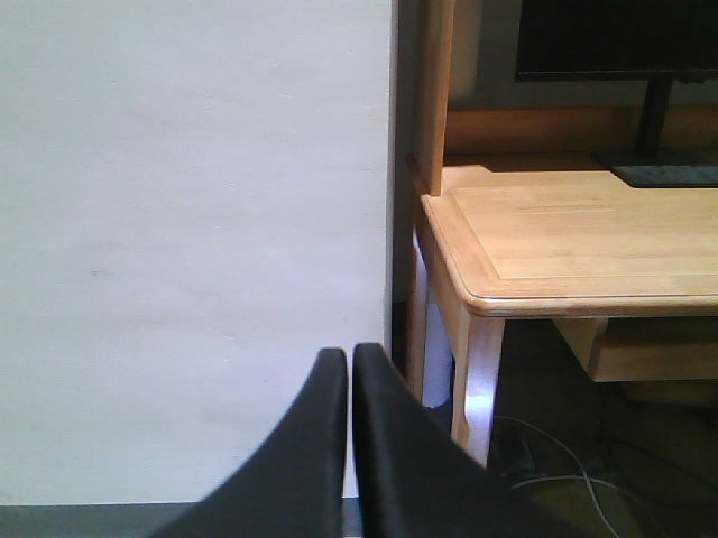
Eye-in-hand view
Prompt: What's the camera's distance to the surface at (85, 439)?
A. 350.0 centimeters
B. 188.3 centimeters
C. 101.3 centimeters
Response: C

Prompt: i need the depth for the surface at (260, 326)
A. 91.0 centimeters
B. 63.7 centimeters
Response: A

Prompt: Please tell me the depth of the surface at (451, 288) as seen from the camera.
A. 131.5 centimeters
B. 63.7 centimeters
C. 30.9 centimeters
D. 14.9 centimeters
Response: B

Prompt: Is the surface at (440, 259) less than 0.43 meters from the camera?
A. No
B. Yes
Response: A

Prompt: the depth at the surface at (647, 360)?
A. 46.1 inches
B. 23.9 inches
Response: B

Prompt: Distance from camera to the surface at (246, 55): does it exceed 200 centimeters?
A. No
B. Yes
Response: A

